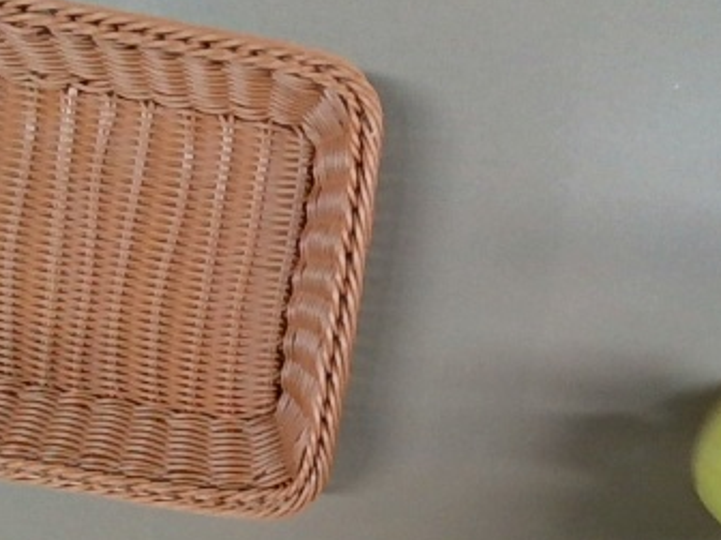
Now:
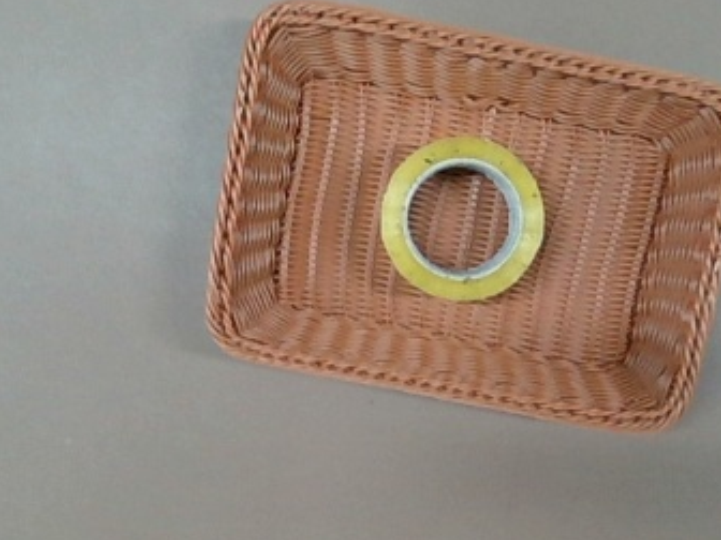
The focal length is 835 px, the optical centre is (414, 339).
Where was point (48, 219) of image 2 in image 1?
out of view
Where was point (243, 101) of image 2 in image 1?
out of view
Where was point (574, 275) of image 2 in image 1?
[201, 305]
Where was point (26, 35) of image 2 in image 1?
out of view
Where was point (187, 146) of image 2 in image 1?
out of view
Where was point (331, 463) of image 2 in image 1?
out of view
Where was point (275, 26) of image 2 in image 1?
out of view
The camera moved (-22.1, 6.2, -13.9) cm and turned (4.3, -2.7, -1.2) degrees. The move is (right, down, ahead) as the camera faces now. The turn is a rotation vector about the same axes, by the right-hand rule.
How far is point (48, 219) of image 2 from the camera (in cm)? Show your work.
In image 1: out of view, so can't triangulate
Depth by eye ≈ 62.3 cm
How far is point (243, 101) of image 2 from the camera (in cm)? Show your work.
In image 1: out of view, so can't triangulate
Depth by eye ≈ 55.4 cm
